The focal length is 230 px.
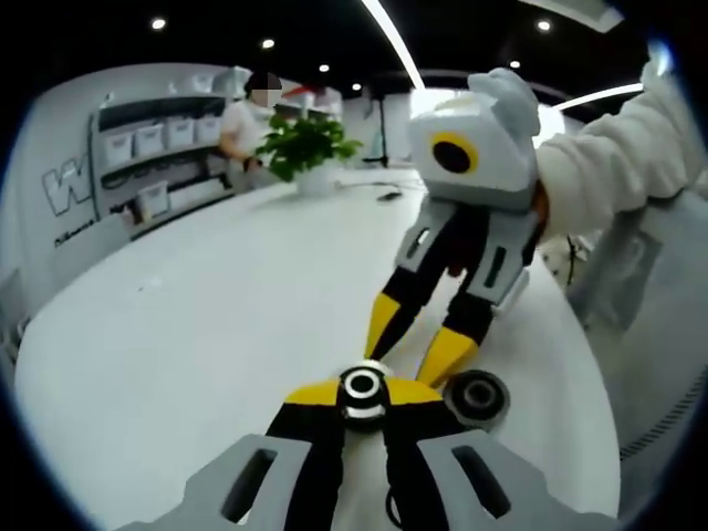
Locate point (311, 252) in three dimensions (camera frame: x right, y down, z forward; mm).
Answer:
(-70, -28, 338)

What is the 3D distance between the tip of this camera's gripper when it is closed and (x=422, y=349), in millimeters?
68

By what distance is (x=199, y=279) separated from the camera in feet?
0.93

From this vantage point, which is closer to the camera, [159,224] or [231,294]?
[231,294]

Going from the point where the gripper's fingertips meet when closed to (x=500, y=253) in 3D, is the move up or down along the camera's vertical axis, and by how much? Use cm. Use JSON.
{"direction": "up", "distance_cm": 6.9}

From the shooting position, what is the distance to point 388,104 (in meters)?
4.31

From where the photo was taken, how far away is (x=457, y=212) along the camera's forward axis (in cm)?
14.9

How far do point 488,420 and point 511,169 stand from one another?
13.2 centimetres

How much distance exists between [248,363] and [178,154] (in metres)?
2.33

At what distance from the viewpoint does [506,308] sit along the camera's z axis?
11.0 cm

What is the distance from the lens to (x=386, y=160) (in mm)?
1971

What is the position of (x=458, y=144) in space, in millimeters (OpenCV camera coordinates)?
(52, -66, 102)

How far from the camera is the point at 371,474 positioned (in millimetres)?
88

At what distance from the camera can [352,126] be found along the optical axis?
4.51 metres

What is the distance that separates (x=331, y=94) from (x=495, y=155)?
4.92 m

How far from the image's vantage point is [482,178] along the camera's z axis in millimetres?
110

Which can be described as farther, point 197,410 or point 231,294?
point 231,294

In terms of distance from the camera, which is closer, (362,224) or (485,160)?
(485,160)

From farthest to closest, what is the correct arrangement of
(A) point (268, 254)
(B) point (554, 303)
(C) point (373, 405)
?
1. (A) point (268, 254)
2. (B) point (554, 303)
3. (C) point (373, 405)

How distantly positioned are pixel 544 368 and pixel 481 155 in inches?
6.27

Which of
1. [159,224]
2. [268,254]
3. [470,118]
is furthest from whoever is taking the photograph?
[159,224]

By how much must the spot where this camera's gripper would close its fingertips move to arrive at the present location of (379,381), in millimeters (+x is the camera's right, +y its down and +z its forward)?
(8, 3, 7)

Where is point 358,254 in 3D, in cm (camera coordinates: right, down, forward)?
(0.0, -2.3, 32.1)

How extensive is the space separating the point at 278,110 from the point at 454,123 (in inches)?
140.48

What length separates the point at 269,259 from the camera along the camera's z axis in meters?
0.33

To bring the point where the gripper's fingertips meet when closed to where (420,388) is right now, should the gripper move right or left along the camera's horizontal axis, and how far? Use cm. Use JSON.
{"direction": "right", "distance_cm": 2.4}

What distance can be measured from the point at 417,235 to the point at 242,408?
0.17 meters
